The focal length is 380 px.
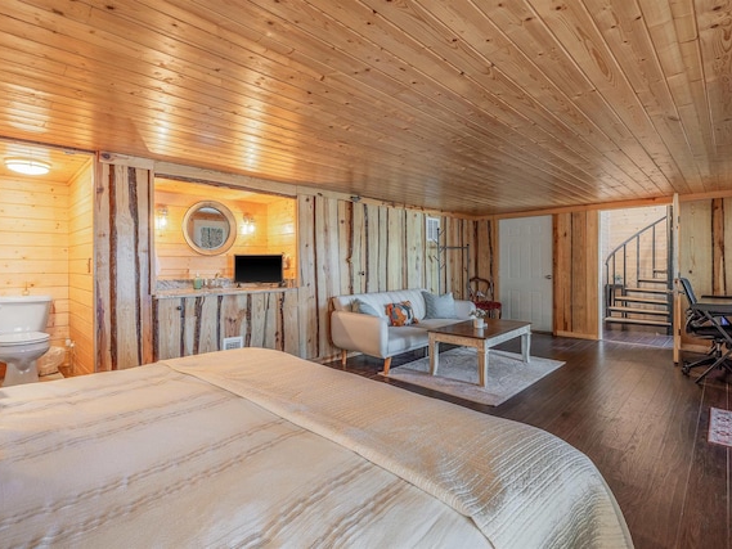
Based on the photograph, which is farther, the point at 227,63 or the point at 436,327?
the point at 436,327

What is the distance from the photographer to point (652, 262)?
7115 millimetres

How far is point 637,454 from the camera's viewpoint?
7.68ft

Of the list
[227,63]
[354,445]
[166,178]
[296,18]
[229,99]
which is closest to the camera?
[354,445]

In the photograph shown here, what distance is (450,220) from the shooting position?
268 inches

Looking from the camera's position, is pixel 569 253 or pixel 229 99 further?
pixel 569 253

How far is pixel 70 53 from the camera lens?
67.8 inches

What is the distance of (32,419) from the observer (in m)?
1.32

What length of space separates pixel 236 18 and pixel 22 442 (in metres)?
1.60

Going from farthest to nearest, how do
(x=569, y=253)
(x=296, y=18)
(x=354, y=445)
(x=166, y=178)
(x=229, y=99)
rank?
(x=569, y=253) > (x=166, y=178) > (x=229, y=99) > (x=296, y=18) > (x=354, y=445)

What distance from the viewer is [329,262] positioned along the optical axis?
4828 millimetres

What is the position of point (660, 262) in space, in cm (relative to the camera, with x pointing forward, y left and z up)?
(704, -551, 21)

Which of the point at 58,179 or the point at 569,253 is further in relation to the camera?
the point at 569,253

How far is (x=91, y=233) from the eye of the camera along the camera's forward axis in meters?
3.19

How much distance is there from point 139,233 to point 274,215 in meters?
2.12

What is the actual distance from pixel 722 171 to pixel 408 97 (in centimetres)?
377

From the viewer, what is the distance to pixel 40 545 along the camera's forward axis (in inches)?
28.4

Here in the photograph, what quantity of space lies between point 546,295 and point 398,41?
5.89 m

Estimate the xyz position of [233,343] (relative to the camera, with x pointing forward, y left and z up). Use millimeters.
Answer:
(3956, 1350, -712)

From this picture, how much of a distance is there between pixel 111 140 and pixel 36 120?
1.47ft

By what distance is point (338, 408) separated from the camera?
1341mm

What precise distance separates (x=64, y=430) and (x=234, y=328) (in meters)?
2.77

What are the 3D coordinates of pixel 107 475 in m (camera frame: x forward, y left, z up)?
(0.96, 0.64, -0.50)
